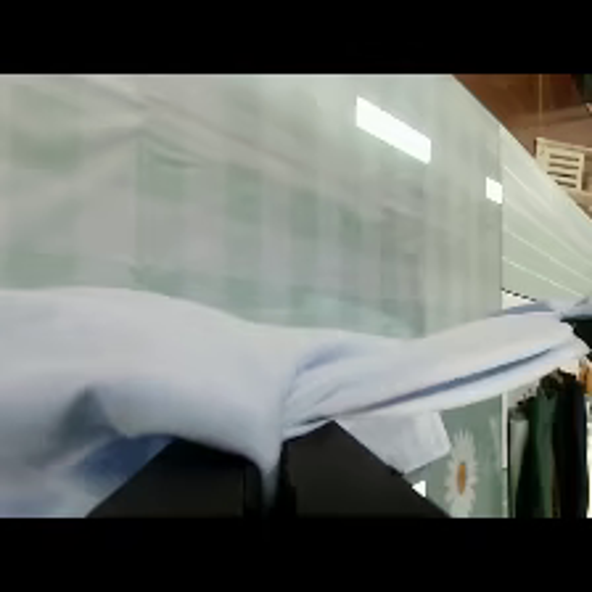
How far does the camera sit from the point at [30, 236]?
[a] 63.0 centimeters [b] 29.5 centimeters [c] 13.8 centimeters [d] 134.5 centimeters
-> b
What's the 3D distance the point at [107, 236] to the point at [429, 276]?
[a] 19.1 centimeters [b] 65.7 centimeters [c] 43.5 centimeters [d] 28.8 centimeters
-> c
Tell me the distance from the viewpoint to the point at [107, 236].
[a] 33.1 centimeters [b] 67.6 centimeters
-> a
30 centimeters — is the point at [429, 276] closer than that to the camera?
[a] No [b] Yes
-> a
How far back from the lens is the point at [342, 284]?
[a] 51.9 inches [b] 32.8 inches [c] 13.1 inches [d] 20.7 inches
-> d
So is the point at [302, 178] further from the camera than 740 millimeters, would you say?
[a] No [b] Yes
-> a
